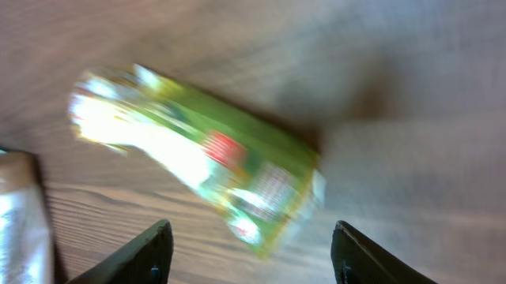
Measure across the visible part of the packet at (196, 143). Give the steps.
Real size ≈ 18.4 cm
Opposite edges: (86, 71), (307, 216)
Size in pixels = √((307 - 86)² + (216 - 71)²) = 264 px
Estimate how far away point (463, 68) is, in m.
0.107
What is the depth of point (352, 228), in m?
0.084
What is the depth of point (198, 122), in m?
0.150
